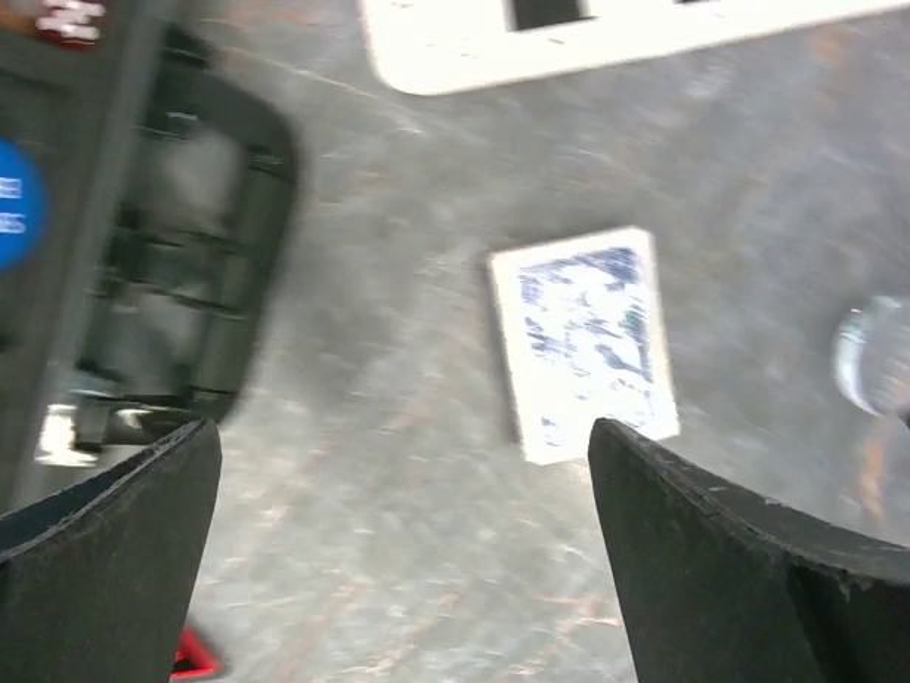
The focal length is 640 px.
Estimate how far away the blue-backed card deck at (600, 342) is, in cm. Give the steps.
True size ≈ 6.9 cm
Opposite edges: (507, 360), (664, 331)
Size in pixels = sqrt((664 - 507)^2 + (360 - 331)^2) = 160 px
Depth = focal length * true size / size in pixels = 640 * 6.9 / 160 = 27.6 cm
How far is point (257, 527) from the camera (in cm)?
28.1
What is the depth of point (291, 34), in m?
0.260
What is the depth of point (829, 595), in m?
0.065
